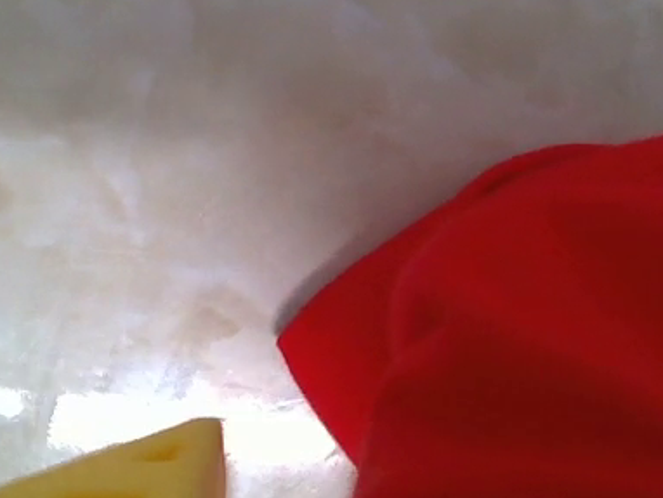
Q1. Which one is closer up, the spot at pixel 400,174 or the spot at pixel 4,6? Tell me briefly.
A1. The spot at pixel 4,6, by the look of it.

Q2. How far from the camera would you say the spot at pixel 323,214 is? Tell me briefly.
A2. About 15.2 cm.

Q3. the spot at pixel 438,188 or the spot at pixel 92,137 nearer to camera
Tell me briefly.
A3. I'd say the spot at pixel 92,137.

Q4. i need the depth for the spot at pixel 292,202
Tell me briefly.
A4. The camera is 14.9 cm from the spot at pixel 292,202.

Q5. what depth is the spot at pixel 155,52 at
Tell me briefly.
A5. About 13.2 cm.

